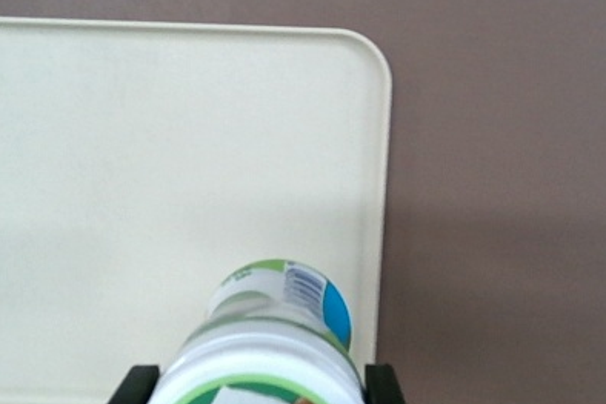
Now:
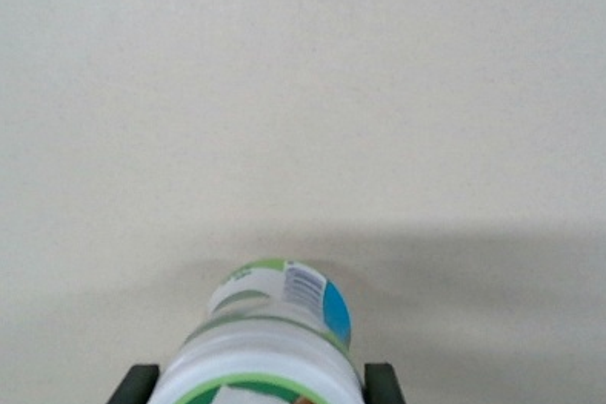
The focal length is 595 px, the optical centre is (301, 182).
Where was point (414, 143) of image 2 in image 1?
[180, 163]
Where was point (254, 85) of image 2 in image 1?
[84, 120]
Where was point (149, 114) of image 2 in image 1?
[19, 133]
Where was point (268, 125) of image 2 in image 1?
[91, 145]
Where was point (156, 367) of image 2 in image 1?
on the gripper
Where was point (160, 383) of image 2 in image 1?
on the gripper
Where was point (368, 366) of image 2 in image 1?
on the gripper
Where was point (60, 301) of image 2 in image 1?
out of view
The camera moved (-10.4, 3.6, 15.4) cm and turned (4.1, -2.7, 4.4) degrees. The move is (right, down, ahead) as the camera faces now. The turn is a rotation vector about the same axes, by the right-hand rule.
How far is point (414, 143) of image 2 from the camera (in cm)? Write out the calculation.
Match in image 1: (180, 163)
Lens distortion: small
Without the rotation = (180, 163) rotated by (-4.1, 2.7, -4.4) degrees = (209, 214)
Parallax in x = 209 - 414 = -205 px
Pixels from centre = 209 - 301 = -92 px
Depth = (focal length * move right - pixels from centre * move ahead) / parallax = (595 * (-10.4) - (-92) * 15.4) / (-205) = (-6188 - (-1416.8)) / (-205) = -4771.2 / (-205) = 23.3 cm
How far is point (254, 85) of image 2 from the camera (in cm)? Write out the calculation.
Match in image 1: (84, 120)
Lens distortion: small
Without the rotation = (84, 120) rotated by (-4.1, 2.7, -4.4) degrees = (114, 179)
Parallax in x = 114 - 254 = -140 px
Pixels from centre = 114 - 301 = -187 px
Depth = (focal length * move right - pixels from centre * move ahead) / parallax = (595 * (-10.4) - (-187) * 15.4) / (-140) = (-6188 - (-2879.8)) / (-140) = -3308.2 / (-140) = 23.6 cm
